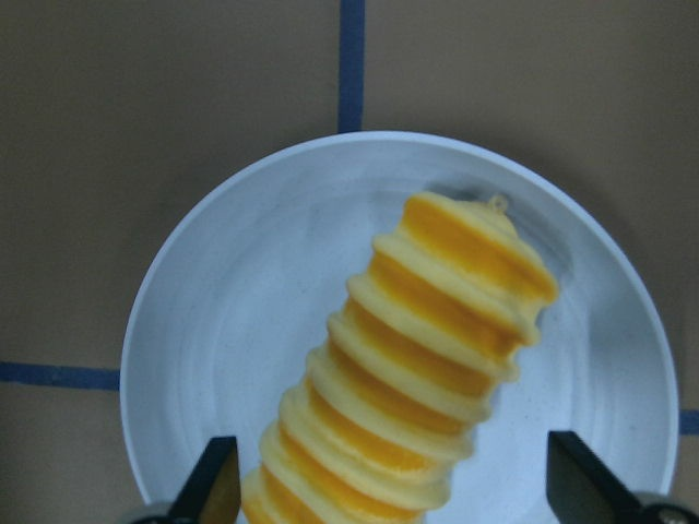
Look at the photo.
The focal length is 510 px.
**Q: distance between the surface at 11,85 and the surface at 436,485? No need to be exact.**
250 millimeters

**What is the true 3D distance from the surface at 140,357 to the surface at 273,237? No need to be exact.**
72 millimeters

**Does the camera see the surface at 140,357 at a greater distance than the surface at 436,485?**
yes

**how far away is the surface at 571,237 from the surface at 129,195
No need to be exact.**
183 millimeters

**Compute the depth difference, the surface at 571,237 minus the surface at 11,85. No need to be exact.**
-57 millimeters

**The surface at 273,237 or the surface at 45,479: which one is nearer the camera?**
the surface at 273,237

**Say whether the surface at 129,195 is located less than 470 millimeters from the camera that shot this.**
yes

